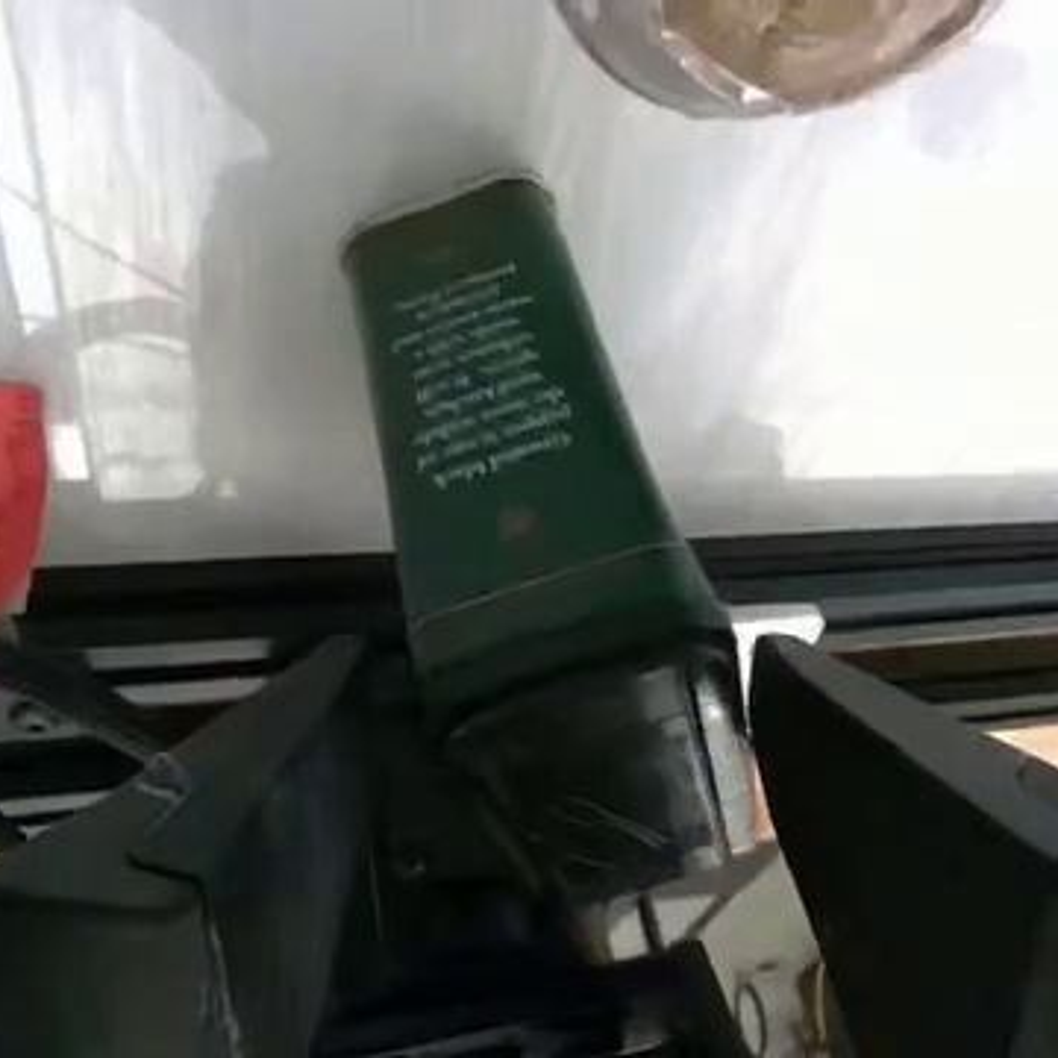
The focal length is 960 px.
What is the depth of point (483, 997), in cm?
15.8
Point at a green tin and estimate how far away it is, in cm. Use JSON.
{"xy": [512, 442], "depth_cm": 10.2}
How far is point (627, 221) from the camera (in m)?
0.144
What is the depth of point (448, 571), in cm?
9.6
